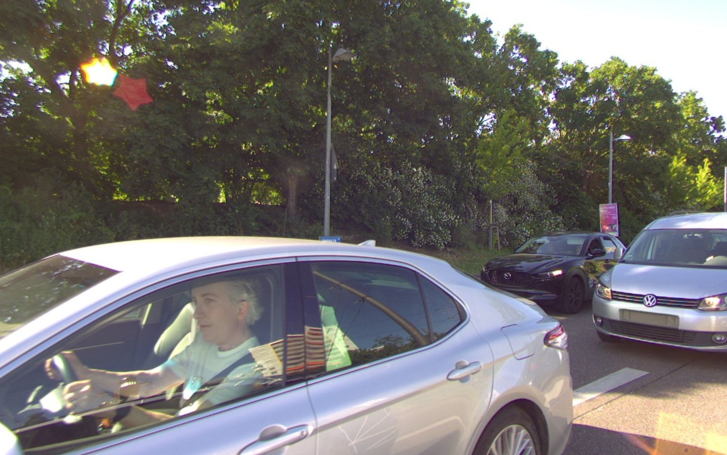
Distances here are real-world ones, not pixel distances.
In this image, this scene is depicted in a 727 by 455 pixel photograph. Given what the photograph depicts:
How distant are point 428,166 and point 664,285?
21296 mm

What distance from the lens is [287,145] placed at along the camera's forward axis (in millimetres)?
16338

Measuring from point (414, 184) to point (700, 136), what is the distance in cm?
4443

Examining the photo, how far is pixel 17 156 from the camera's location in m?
13.8

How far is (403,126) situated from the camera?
49.5 ft

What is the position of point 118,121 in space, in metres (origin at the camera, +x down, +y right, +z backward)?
(-2.41, -5.81, -11.26)

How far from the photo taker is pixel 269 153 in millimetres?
16017

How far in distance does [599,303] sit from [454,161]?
18061 millimetres

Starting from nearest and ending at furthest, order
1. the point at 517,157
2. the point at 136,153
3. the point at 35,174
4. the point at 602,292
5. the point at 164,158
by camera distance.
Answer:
the point at 602,292 < the point at 136,153 < the point at 164,158 < the point at 35,174 < the point at 517,157

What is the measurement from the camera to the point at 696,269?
6.20 metres

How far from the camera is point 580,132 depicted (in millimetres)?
34988

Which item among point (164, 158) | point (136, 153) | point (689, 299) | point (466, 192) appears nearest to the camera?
point (689, 299)

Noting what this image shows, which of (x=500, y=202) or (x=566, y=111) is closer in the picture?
(x=500, y=202)

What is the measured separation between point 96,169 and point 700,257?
51.4ft

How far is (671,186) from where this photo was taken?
37.0 meters

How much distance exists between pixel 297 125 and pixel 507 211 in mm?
13783

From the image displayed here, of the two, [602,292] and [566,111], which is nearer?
[602,292]

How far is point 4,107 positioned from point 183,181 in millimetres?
5991

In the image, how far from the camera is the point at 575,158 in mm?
30424

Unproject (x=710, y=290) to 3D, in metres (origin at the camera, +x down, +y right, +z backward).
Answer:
(0.69, 3.91, -5.74)

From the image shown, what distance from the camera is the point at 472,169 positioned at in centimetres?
2700

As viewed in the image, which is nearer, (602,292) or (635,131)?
(602,292)

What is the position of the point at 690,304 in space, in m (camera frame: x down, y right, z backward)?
(0.85, 3.72, -5.79)
